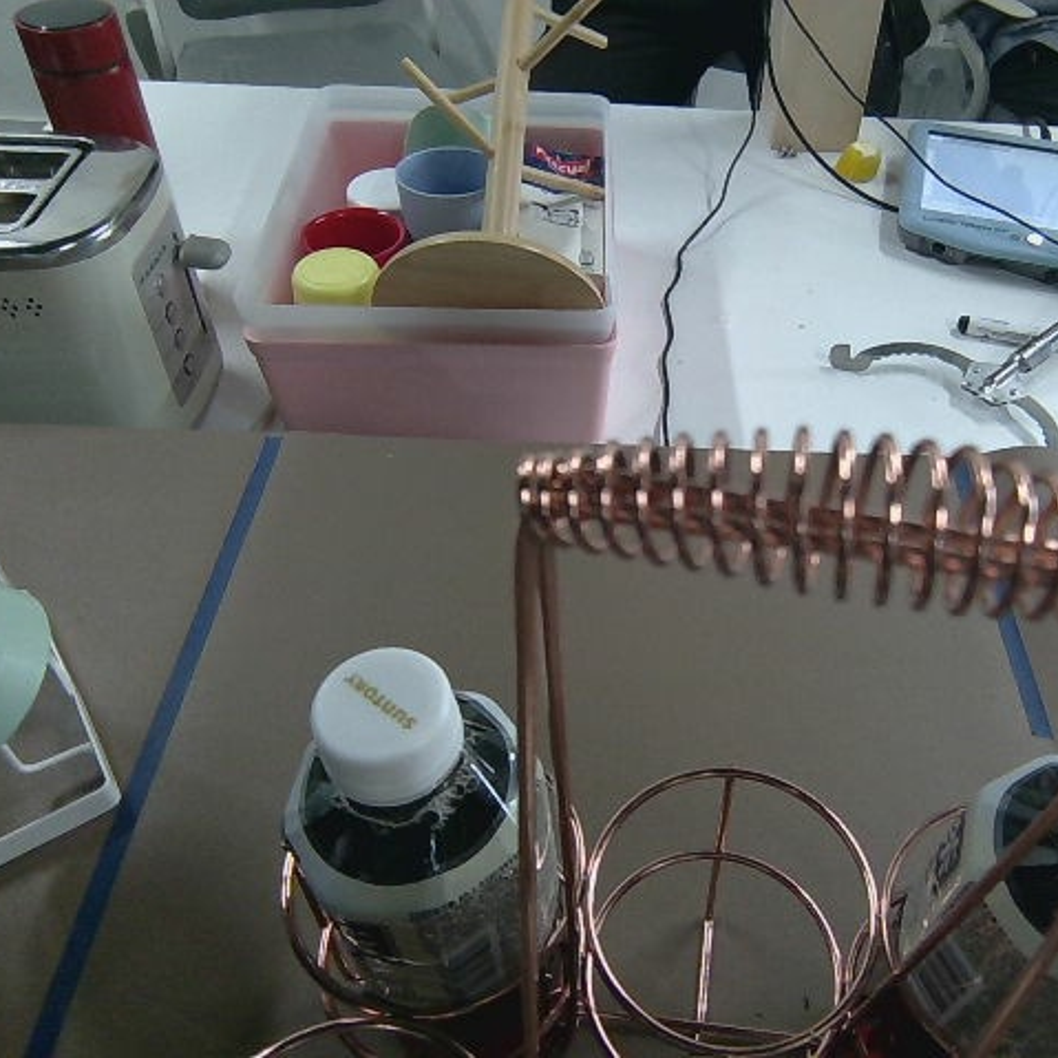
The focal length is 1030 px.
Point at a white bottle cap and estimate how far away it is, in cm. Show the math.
Position in the image: (385, 721)
Edge pixels: (362, 653), (410, 798)
Size in pixels = √((410 - 362)² + (798 - 653)²) = 153 px
Real size ≈ 3.3 cm
Depth = focal length × real size / size in pixels = 1030 × 3.3 / 153 = 22.2 cm
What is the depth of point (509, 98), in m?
0.759
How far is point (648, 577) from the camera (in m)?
0.534
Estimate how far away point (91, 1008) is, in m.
0.373
